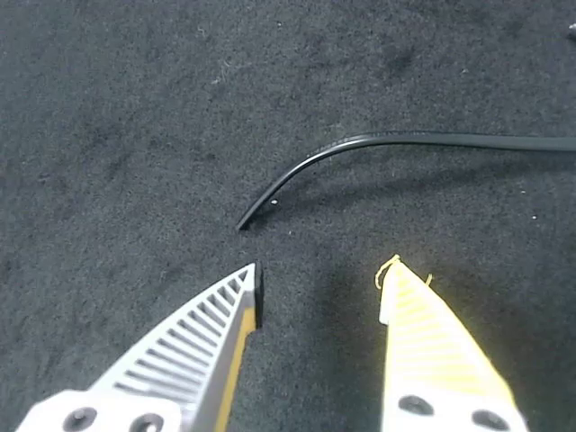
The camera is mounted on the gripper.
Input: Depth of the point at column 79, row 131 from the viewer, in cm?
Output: around 18.8 cm
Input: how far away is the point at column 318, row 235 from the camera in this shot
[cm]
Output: around 15.3 cm
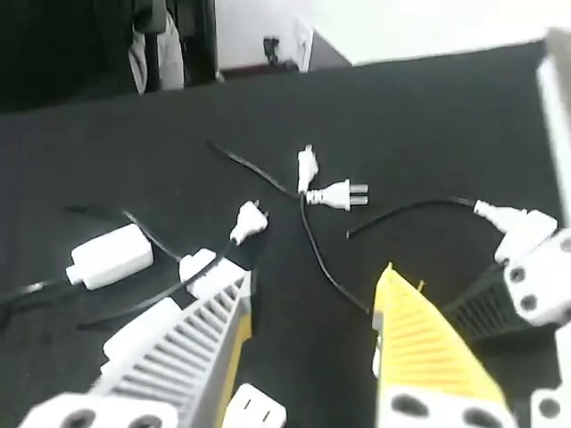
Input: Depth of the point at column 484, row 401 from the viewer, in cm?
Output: around 7.4 cm
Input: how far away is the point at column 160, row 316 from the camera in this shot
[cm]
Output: around 26.1 cm
